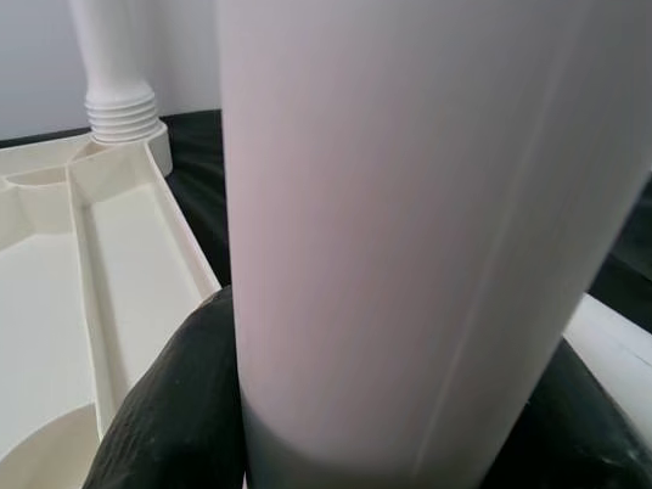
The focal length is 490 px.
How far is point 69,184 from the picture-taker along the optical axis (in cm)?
29.4

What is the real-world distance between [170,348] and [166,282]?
0.166m

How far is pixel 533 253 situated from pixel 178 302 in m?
0.183

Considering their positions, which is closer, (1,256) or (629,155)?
(629,155)

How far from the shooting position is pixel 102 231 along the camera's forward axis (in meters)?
0.273

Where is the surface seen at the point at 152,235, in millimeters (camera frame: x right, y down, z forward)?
(-92, -5, 260)

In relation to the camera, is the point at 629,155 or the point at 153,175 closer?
the point at 629,155

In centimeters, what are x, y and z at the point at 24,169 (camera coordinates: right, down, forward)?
(-18.8, -4.7, 30.1)

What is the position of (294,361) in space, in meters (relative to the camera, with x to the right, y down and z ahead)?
(-0.003, 0.013, 0.052)

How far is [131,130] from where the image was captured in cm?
33.2

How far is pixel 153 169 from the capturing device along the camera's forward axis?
0.309m

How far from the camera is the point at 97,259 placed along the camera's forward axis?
25.1 cm

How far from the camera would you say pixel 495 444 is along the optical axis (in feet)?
0.193

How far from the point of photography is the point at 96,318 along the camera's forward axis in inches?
8.17

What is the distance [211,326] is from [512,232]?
4.1cm

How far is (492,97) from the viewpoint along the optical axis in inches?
1.65

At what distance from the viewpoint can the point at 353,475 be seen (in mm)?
56

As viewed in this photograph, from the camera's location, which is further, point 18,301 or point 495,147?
point 18,301

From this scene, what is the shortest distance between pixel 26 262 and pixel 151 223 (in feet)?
0.237
